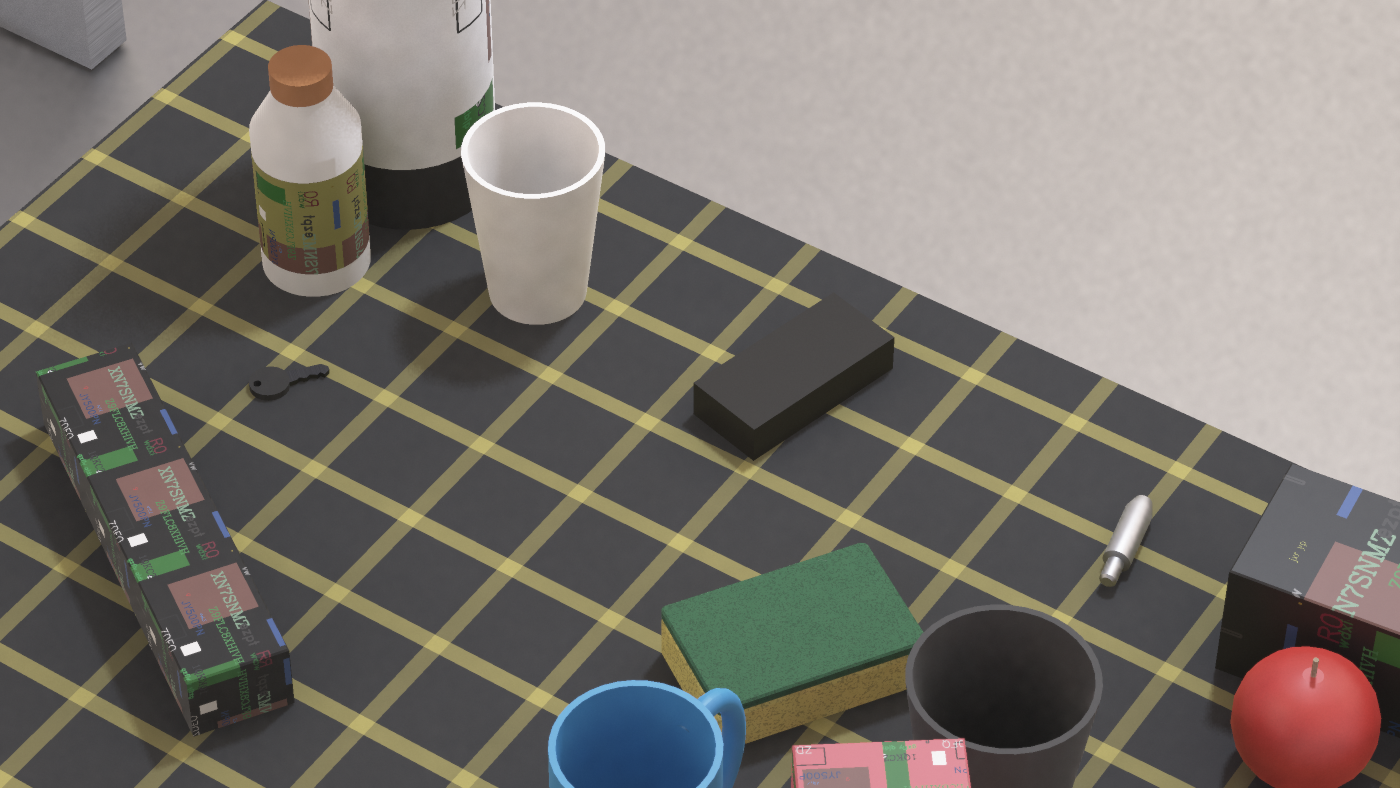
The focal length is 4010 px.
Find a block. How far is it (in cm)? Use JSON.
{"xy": [793, 376], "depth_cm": 189.5}
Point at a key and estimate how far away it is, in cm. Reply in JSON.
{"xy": [281, 380], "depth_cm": 191.6}
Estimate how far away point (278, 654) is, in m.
1.75
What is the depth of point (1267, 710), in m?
1.71
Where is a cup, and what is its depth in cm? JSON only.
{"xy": [535, 206], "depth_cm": 188.1}
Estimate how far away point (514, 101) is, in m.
2.99
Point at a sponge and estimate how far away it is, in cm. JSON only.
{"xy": [794, 640], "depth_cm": 176.5}
